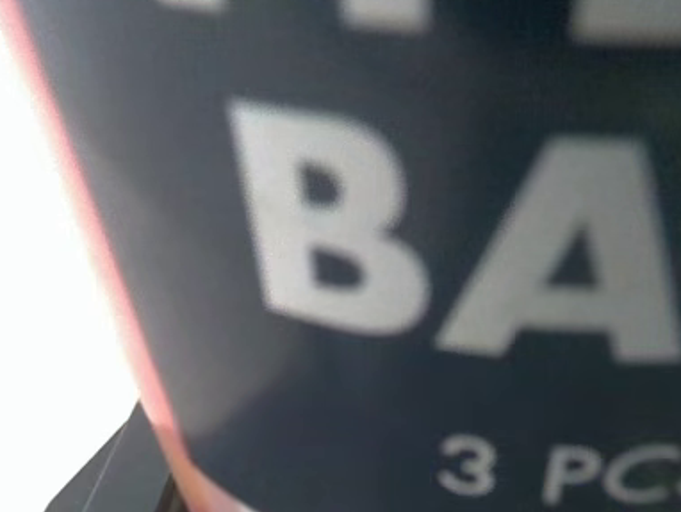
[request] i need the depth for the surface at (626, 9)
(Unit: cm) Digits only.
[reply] 3.1
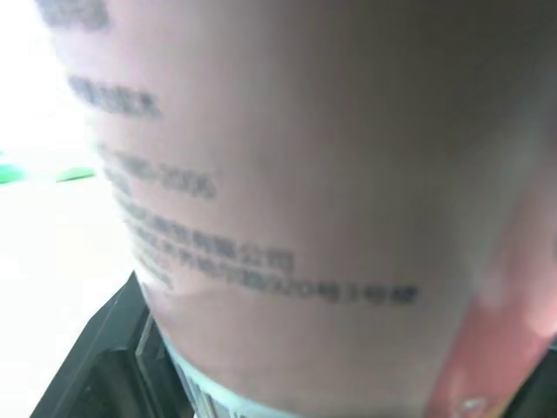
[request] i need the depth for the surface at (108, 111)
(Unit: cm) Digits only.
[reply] 6.7
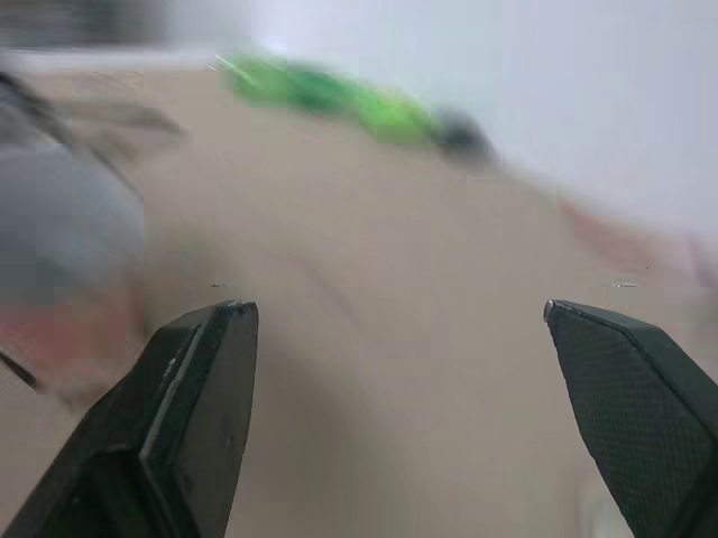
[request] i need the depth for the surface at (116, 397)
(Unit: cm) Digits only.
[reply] 6.0
